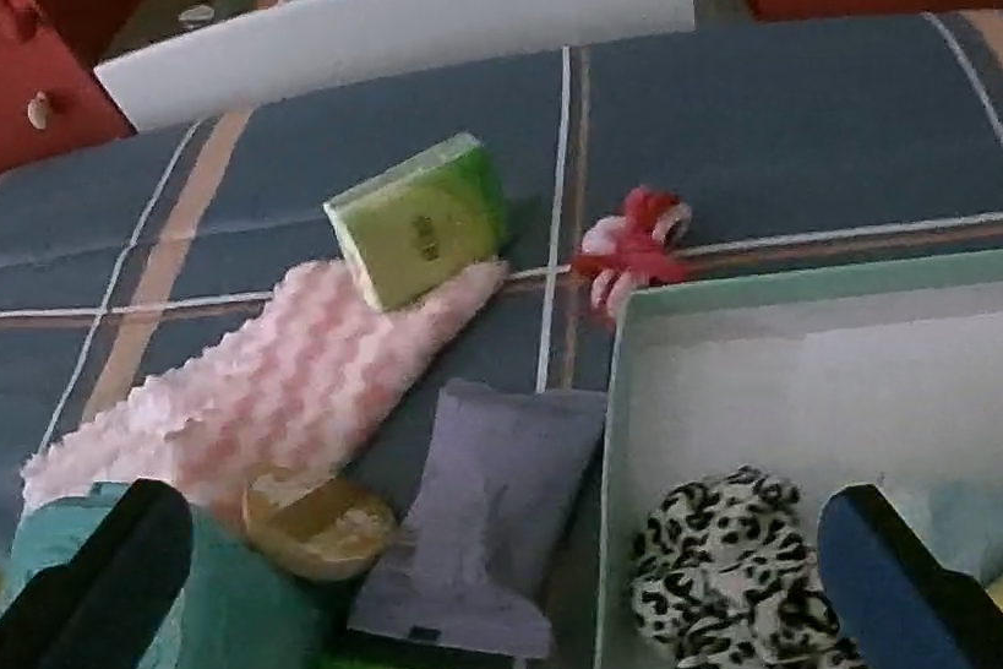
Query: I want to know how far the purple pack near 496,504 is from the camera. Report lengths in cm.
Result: 21.7
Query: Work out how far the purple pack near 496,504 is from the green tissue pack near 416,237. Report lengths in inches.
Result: 4.2
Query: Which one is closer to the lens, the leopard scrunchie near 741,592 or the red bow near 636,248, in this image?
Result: leopard scrunchie
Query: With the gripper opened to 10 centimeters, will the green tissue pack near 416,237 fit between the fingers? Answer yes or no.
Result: yes
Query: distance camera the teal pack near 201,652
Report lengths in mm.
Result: 151
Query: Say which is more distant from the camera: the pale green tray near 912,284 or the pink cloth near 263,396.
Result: pink cloth
